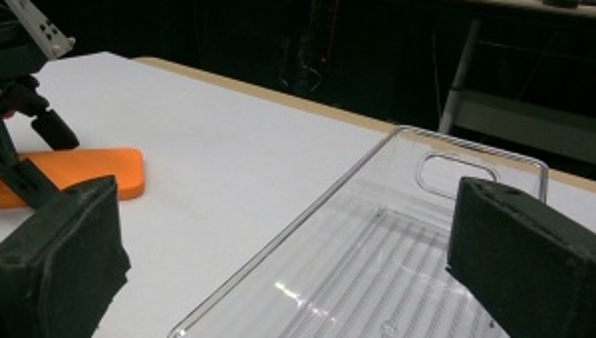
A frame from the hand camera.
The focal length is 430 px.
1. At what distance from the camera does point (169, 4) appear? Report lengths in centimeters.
about 152.8 centimeters
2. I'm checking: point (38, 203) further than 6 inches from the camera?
yes
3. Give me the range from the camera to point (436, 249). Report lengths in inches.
about 12.7 inches
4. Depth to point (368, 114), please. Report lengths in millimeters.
about 1971 millimeters
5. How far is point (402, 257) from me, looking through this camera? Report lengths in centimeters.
about 31.0 centimeters
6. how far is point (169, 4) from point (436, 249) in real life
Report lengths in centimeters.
about 148.4 centimeters
